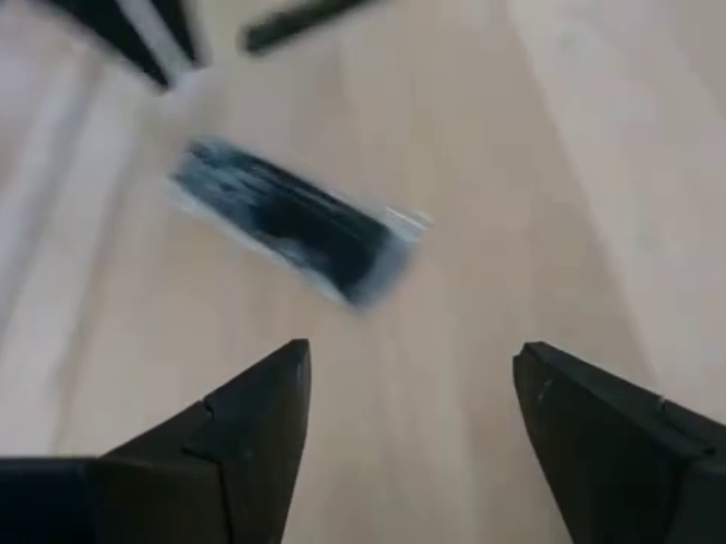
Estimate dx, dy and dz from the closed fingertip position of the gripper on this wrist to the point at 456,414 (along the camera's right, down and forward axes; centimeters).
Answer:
(1.4, 1.9, 2.2)

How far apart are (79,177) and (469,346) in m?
0.227

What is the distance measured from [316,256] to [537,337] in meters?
0.080

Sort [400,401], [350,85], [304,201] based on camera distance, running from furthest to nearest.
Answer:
1. [350,85]
2. [304,201]
3. [400,401]

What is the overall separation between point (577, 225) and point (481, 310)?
3.9 centimetres

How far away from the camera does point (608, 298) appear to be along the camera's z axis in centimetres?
13.3

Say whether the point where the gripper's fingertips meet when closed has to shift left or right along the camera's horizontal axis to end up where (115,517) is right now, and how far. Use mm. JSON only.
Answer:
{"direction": "left", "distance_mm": 31}

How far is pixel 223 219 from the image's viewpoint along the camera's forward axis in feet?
0.664

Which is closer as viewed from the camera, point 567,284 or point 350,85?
point 567,284

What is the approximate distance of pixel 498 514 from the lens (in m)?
0.115

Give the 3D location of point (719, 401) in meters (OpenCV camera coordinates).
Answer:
(0.083, 0.030, 0.112)

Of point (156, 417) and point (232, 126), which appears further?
point (232, 126)

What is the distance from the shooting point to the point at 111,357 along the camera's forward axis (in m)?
0.184

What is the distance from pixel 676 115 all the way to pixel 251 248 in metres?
0.152

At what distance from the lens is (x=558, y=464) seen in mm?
87

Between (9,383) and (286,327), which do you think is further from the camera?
(9,383)

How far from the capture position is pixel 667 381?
118 mm

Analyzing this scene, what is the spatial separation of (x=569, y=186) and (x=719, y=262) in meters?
0.046

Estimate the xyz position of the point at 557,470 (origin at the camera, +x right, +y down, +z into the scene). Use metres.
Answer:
(0.035, 0.036, 0.088)

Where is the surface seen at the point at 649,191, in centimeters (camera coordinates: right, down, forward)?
(8.5, -2.4, 14.5)

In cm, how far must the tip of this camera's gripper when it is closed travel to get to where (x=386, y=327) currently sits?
4.3

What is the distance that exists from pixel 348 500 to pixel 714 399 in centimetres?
9.3

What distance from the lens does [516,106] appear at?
0.180m

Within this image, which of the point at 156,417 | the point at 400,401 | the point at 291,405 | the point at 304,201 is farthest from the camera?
the point at 304,201

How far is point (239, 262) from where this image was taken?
0.187m

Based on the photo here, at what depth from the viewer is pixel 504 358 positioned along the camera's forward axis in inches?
5.29

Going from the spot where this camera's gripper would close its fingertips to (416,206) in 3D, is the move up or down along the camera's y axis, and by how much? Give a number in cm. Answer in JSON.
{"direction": "up", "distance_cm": 4.3}
